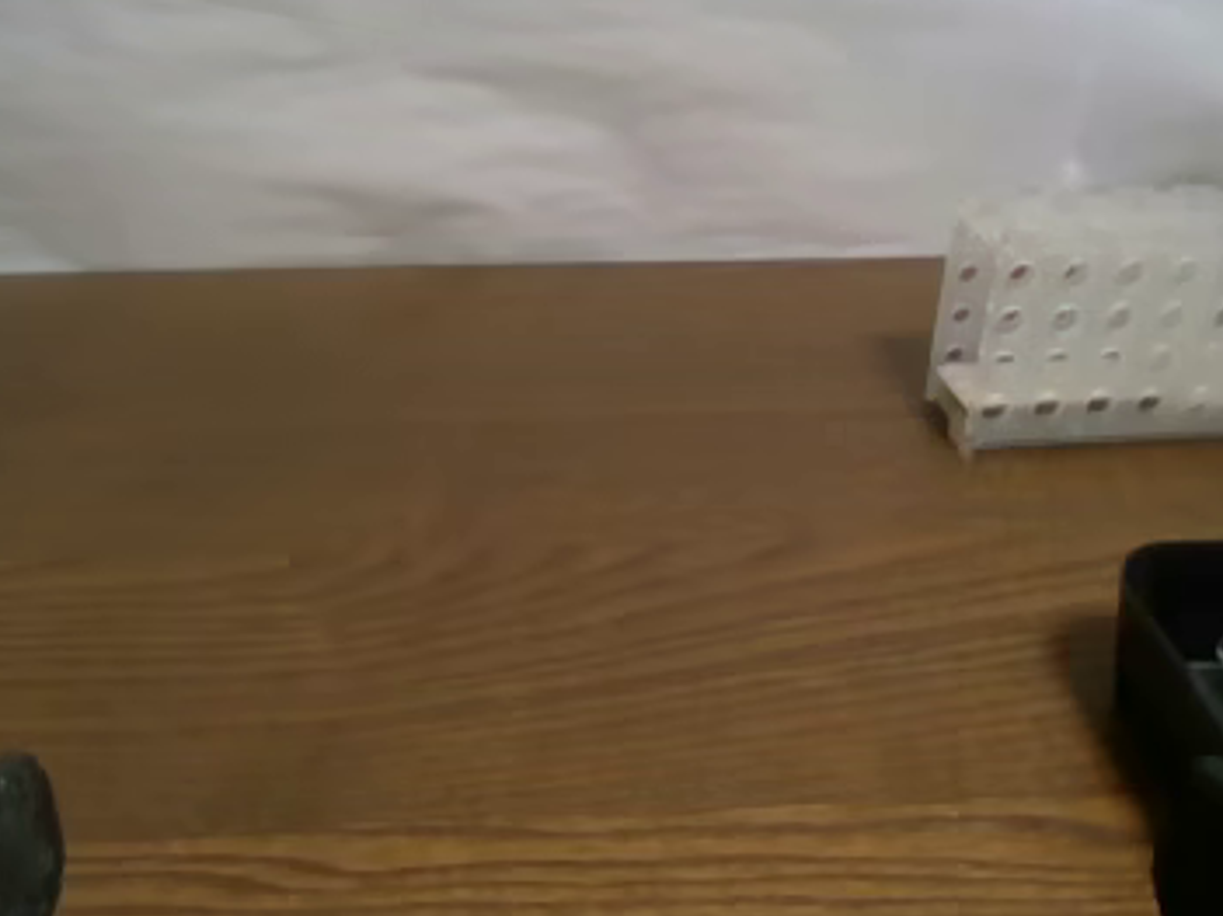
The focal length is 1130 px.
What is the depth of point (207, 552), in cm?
41.1
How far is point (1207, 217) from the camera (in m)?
0.45
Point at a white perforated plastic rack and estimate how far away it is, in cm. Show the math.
Position in the image: (1162, 315)
Opposite edges: (1178, 190), (1187, 434)
Apparent size = √((1187 - 1178)² + (434 - 190)²) = 244 px
True size ≈ 10.2 cm
Distance from the camera = focal length · true size / apparent size = 1130 · 10.2 / 244 = 47.2 cm
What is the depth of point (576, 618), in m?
0.38
